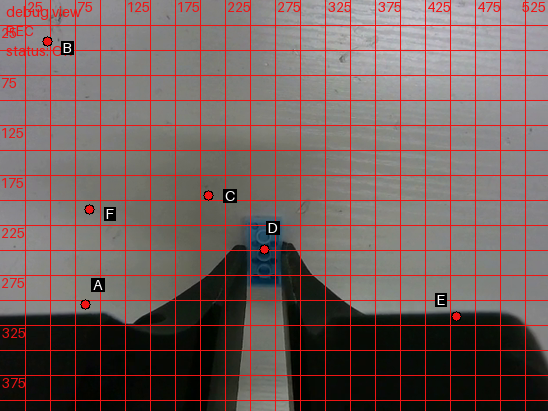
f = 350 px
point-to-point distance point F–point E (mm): 155
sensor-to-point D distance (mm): 148
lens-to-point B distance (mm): 133
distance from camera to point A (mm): 166
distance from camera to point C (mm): 147
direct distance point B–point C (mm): 85
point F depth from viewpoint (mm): 152
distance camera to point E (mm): 33
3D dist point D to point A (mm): 94
